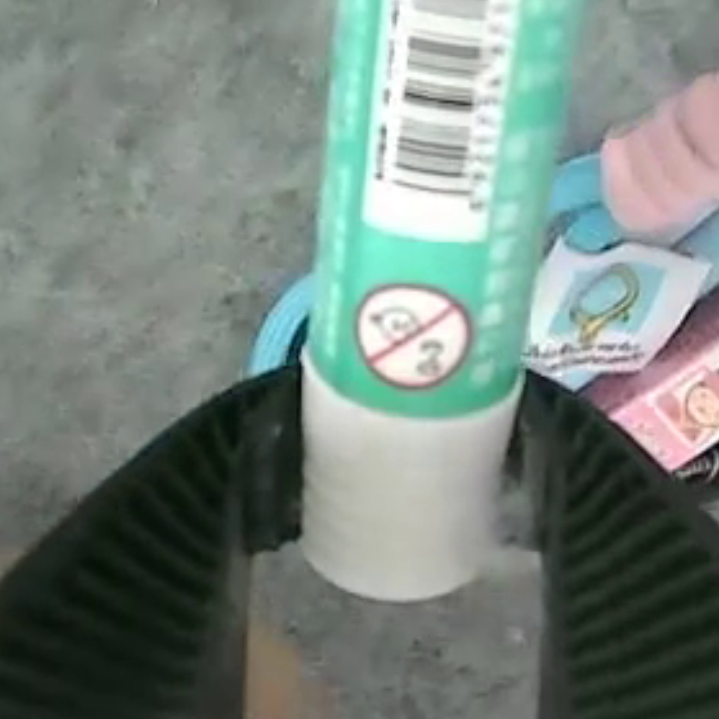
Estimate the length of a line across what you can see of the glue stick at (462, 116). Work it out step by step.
Physical size ≈ 2.1 cm
Edge pixels: (327, 97), (559, 131)
Size in pixels = √((559 - 327)² + (131 - 97)²) = 234 px
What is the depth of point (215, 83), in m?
0.193
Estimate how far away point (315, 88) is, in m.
0.193
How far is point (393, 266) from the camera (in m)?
0.106
